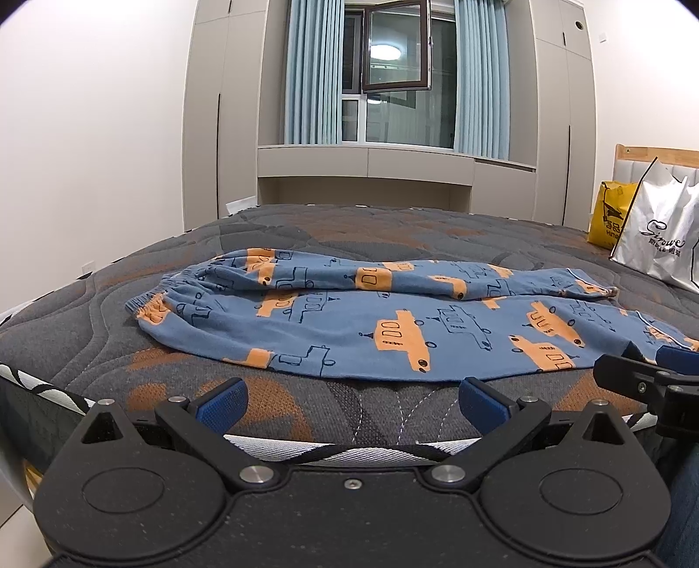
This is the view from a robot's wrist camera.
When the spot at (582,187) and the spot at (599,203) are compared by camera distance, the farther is the spot at (582,187).
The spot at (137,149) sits 4.5 ft from the camera.
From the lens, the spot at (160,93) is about 4.6 ft away.
